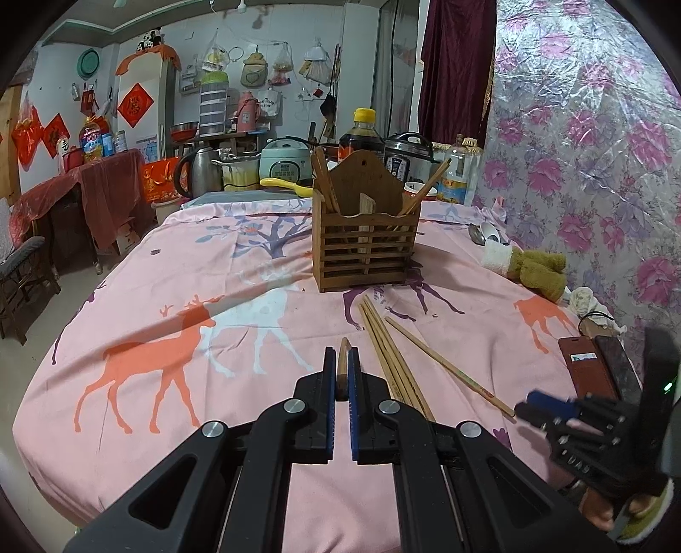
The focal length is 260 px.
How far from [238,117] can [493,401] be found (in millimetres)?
2378

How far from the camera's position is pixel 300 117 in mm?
2077

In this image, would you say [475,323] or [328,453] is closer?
[328,453]

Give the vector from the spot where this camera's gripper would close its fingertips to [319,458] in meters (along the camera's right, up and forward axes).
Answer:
(-0.006, -0.014, -0.067)

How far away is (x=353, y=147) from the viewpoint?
0.354m

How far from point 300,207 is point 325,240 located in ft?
1.234

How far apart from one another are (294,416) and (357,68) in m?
2.615

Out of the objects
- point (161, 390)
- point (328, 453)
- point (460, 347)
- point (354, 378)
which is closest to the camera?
point (328, 453)

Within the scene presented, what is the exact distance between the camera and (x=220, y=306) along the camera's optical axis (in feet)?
1.059

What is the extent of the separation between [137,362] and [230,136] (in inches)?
82.61

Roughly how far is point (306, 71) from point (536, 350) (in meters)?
2.665

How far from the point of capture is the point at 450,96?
0.838m

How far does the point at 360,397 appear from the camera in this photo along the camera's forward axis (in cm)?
8.3

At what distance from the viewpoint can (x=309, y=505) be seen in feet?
0.483

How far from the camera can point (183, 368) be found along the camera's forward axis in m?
0.239

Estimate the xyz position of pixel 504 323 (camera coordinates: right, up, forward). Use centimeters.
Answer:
(24.6, -5.0, 33.9)

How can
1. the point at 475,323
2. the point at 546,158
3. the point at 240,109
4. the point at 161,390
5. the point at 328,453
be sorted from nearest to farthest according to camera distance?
the point at 328,453 < the point at 161,390 < the point at 475,323 < the point at 546,158 < the point at 240,109

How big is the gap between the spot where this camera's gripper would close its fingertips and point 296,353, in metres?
0.163

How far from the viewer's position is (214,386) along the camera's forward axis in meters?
0.229

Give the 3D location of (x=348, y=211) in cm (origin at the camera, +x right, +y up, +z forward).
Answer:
(1.0, 11.7, 37.7)

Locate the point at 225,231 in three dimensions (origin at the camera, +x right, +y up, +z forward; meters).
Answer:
(-0.261, 0.131, 0.537)

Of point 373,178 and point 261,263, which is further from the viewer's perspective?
point 261,263

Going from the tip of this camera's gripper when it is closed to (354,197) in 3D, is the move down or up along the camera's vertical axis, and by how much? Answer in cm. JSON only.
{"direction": "up", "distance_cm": 17.3}

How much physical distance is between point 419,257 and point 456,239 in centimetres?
17.4

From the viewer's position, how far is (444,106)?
2.944 feet

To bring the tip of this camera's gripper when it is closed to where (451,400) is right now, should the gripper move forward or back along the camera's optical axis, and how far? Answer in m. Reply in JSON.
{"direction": "forward", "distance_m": 0.105}

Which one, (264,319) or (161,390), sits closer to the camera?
(161,390)
